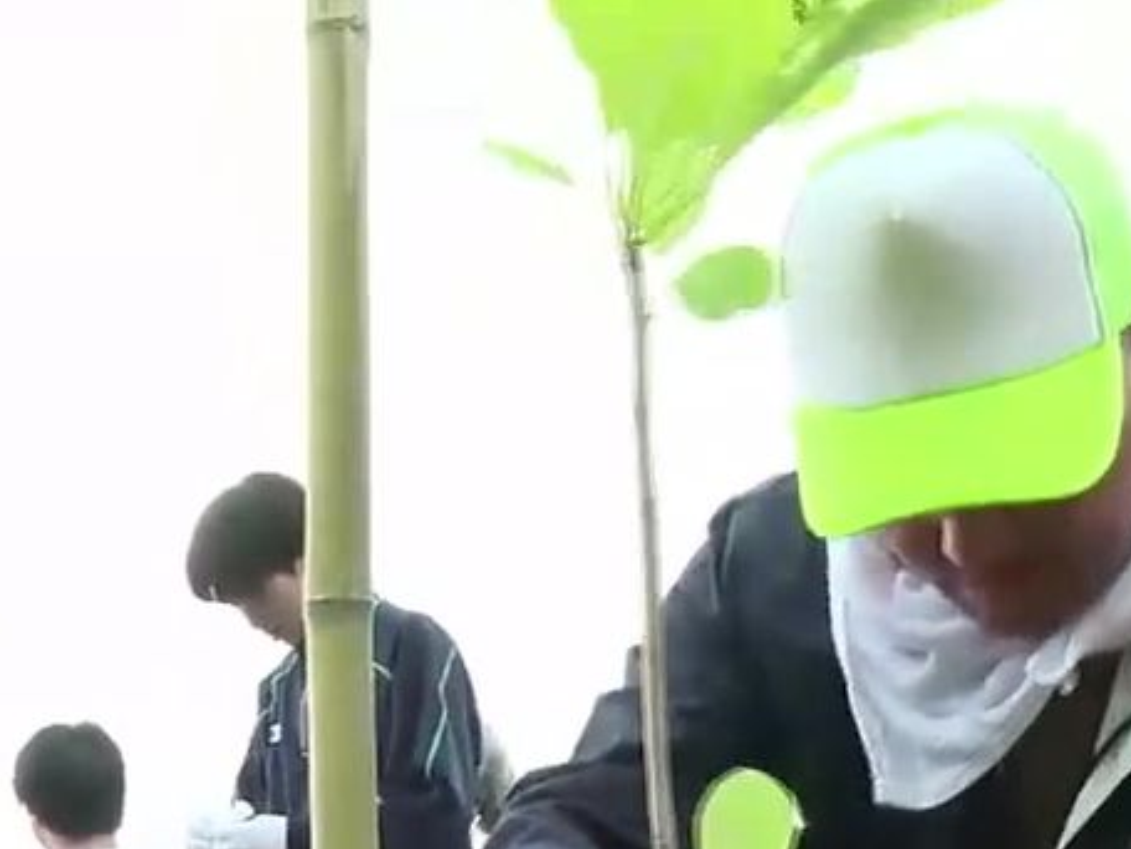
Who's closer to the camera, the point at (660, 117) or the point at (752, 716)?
the point at (660, 117)
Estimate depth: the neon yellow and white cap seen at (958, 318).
~1.96 meters
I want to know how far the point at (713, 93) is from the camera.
~1.84 meters
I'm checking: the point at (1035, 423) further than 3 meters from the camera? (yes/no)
no
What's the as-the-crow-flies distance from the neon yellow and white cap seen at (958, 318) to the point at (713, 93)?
~0.19 meters
